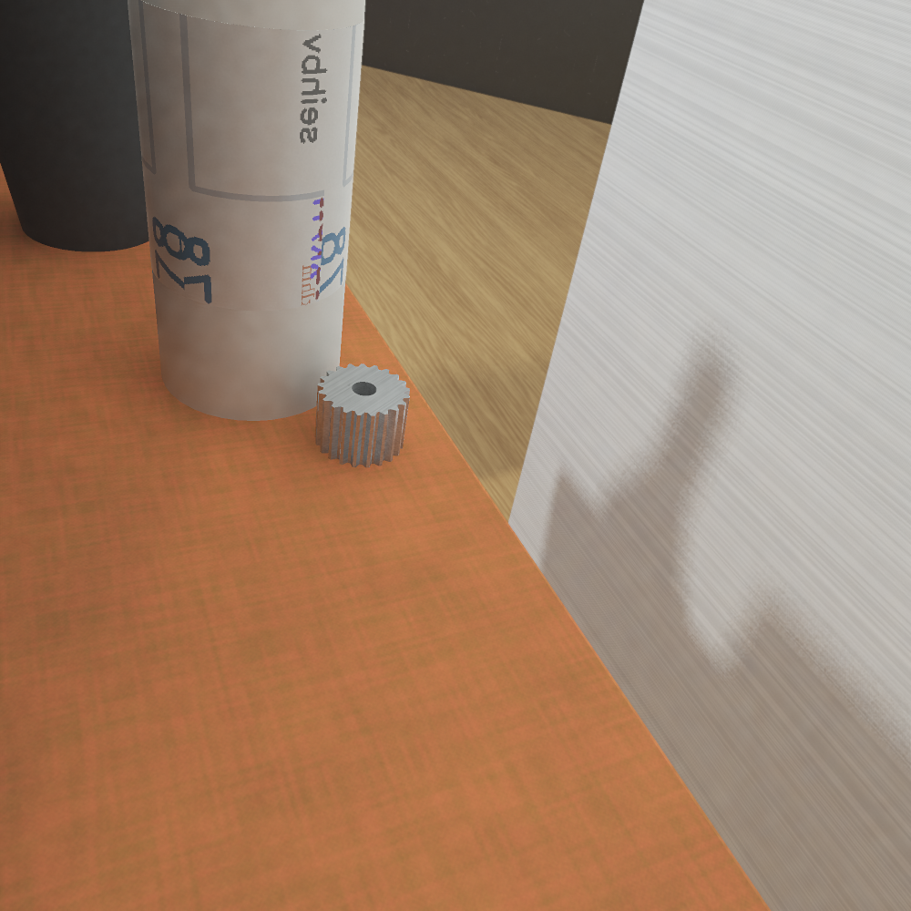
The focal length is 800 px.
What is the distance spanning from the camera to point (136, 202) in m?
0.327

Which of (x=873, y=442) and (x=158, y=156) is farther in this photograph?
(x=873, y=442)

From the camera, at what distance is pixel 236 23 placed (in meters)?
0.187

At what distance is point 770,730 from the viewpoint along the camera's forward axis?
2.095 ft

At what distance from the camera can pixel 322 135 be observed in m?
0.213

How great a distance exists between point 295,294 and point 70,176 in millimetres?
135

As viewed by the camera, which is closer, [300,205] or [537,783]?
[537,783]

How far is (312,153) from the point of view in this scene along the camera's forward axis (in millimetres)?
214

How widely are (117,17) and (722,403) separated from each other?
0.494 meters

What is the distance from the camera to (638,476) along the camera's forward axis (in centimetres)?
74.4

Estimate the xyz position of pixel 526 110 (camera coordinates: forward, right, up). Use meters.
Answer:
(3.188, 0.280, 1.368)

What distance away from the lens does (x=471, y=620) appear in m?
0.207

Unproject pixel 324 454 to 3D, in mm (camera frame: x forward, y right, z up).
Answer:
(251, -41, 0)

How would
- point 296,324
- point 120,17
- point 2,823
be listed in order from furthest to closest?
point 120,17
point 296,324
point 2,823

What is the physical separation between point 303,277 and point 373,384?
0.038 meters

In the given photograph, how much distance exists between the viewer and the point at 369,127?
8.950 ft

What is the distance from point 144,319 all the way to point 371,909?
8.75 inches

